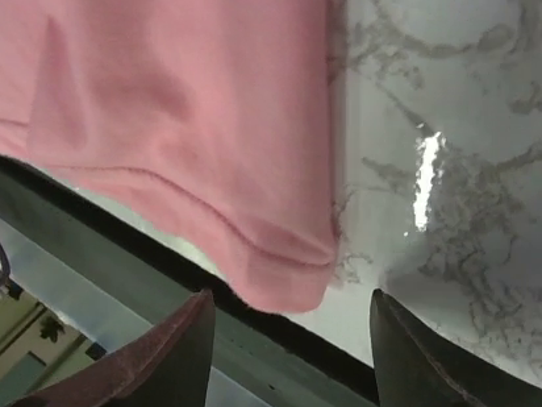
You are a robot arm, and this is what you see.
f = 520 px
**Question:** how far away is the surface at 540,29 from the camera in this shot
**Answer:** 7.0 cm

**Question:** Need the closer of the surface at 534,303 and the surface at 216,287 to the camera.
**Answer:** the surface at 534,303

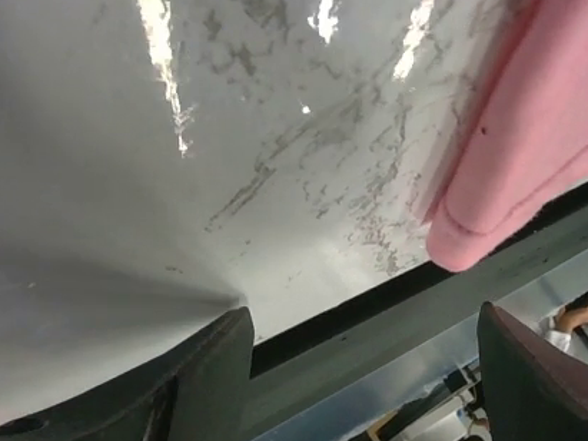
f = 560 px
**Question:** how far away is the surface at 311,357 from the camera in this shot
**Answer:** 24.0 cm

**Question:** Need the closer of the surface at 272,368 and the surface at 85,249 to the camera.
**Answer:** the surface at 85,249

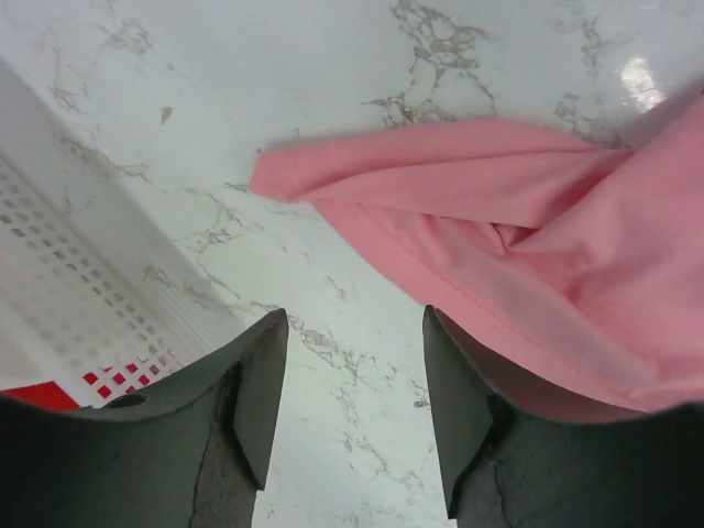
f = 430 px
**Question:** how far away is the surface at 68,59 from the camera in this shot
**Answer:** 25.8 cm

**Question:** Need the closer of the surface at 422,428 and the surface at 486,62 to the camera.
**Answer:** the surface at 486,62

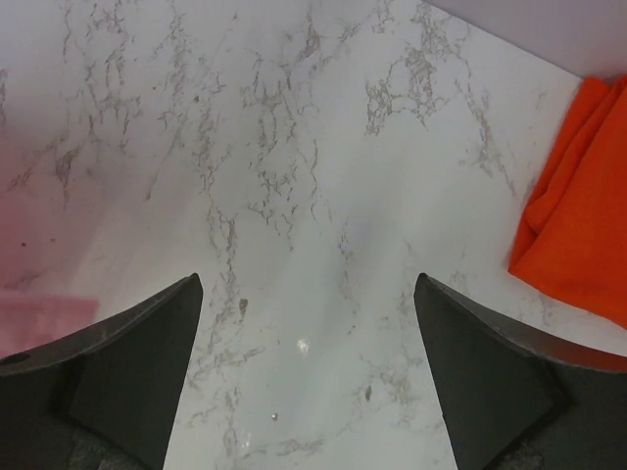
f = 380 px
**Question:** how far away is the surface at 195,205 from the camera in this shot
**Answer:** 32.1 cm

